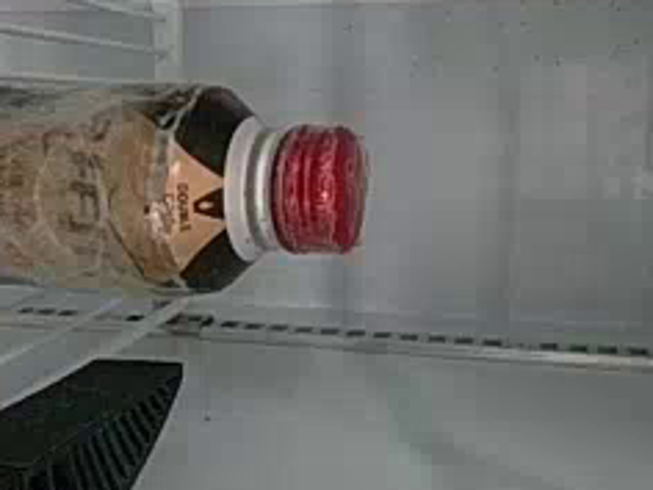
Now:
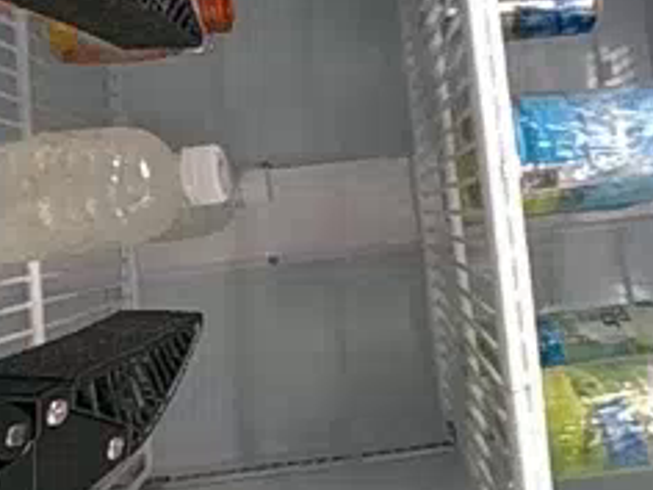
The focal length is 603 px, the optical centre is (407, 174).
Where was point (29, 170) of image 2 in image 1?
out of view
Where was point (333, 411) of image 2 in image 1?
[487, 263]
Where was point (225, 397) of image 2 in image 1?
hidden
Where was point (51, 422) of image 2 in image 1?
on the gripper
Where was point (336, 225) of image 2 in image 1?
out of view
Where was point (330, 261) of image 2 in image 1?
out of view
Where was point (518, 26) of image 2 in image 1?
out of view
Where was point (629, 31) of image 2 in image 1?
out of view
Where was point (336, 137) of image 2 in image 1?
out of view
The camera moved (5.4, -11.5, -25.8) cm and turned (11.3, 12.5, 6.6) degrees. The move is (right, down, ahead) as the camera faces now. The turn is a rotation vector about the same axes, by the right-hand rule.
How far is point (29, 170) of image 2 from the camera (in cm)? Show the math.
Same point in image 1: out of view, so can't triangulate
Depth ≈ 26.9 cm
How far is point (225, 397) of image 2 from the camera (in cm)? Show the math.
Same point in image 1: hidden, so can't triangulate
Depth ≈ 58.0 cm
